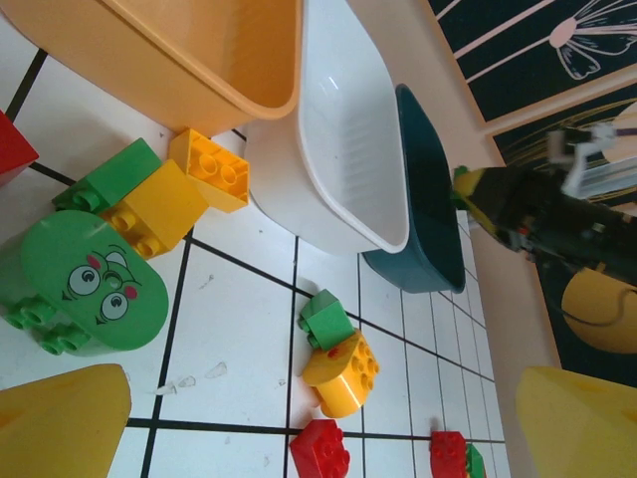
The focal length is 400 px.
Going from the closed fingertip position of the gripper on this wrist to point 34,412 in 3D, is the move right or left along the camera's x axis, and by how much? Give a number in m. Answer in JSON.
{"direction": "left", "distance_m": 0.051}

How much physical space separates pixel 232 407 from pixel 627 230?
344mm

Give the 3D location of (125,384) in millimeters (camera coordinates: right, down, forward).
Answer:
(-46, 35, 94)

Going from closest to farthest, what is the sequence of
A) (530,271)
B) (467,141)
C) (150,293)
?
(150,293)
(467,141)
(530,271)

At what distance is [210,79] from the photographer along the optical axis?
188 millimetres

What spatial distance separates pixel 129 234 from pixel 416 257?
0.26m

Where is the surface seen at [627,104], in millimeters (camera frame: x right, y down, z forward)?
(514, -227, 645)

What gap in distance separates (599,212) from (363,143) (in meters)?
0.23

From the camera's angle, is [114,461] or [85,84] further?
[85,84]

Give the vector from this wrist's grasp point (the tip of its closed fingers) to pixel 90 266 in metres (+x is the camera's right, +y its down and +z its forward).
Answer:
(-0.089, -0.025, 0.057)

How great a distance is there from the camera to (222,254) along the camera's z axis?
25.2 cm

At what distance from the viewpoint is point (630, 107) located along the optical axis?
649 millimetres

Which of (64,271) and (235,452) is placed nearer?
(64,271)

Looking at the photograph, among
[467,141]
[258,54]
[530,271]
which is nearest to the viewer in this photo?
[258,54]

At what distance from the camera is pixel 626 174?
77.0 cm

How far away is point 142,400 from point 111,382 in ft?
0.37

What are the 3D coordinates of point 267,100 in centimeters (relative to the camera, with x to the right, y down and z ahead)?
(-3.2, -9.1, 25.4)

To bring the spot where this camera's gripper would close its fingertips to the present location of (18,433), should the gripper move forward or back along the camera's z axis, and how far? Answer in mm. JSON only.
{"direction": "back", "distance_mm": 31}

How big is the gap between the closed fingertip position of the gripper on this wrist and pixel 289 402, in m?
0.19

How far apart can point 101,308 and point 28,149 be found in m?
0.06

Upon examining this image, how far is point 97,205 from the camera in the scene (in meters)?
0.17

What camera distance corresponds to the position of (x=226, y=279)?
0.818ft

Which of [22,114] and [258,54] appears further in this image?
[258,54]

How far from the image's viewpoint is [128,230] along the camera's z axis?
0.18 metres

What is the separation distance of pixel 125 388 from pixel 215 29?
0.29 m

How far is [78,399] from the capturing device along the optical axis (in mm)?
77

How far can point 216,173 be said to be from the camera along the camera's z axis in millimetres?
239
